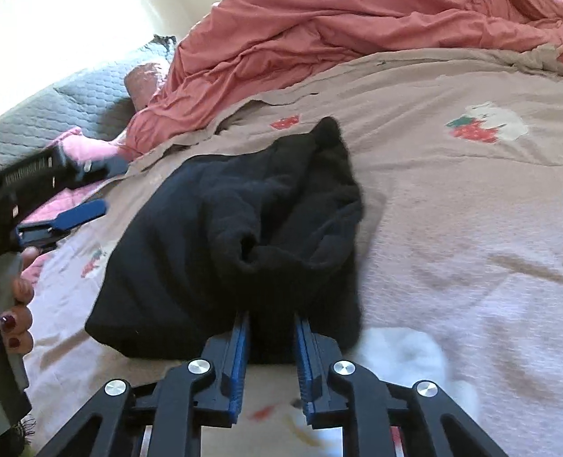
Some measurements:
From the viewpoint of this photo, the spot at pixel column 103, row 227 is 0.492 metres away.
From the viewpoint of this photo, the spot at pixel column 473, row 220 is 0.146 metres away.
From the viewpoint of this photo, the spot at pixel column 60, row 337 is 0.251 metres away.
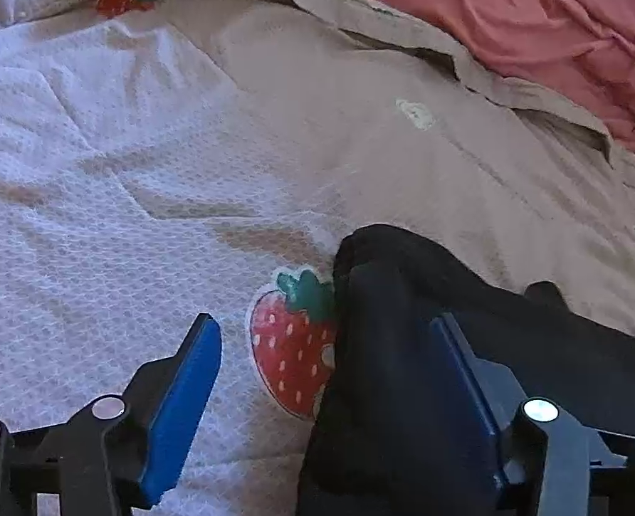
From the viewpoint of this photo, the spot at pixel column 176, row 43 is 0.273 metres away.
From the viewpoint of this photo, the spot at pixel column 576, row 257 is 0.305 metres away.
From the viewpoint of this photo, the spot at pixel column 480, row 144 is 0.349 metres away.
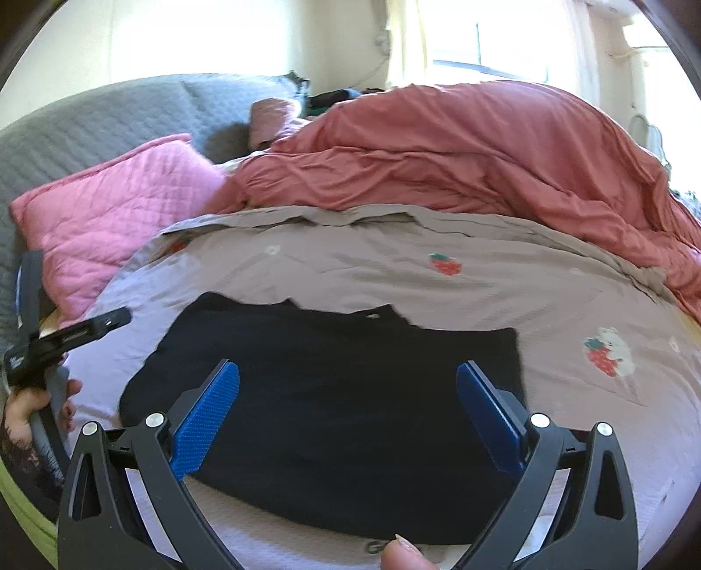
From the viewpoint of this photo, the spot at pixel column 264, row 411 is 0.208 metres away.
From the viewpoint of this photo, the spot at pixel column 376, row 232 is 0.514 metres away.
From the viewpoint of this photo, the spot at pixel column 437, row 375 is 0.246 metres away.
